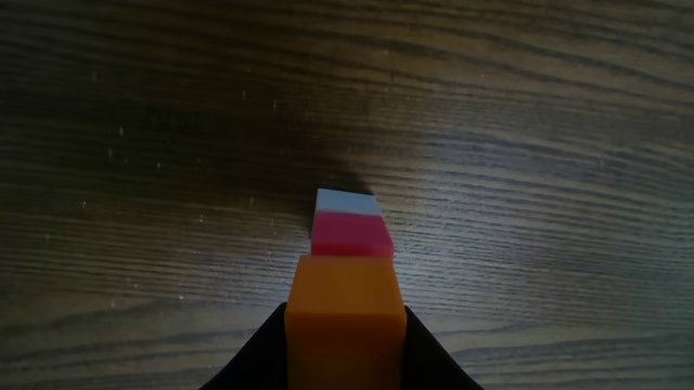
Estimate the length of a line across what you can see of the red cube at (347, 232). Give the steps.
True span ≈ 2.4 cm
Edges: (312, 232), (388, 234)
Span in the image = √((388 − 312)² + (234 − 232)²) = 76 px
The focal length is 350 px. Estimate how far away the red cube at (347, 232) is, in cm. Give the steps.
Distance = focal length × true span / span in the image = 350 × 2.4 / 76 = 11.1 cm
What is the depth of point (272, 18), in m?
0.137
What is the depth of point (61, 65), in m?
0.138
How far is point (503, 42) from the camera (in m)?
0.142
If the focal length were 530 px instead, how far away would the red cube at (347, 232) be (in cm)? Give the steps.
Distance = focal length × true span / span in the image = 530 × 2.4 / 76 = 16.7 cm
